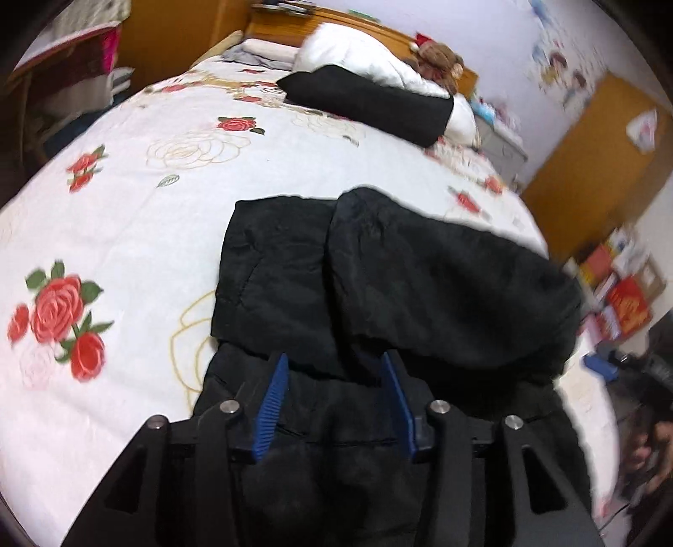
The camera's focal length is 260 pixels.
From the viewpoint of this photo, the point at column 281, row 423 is 15 cm away.
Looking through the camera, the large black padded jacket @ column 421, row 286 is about 18 cm away.
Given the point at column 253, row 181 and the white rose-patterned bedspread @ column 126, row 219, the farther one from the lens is the point at column 253, row 181.
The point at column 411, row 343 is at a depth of 16 cm.
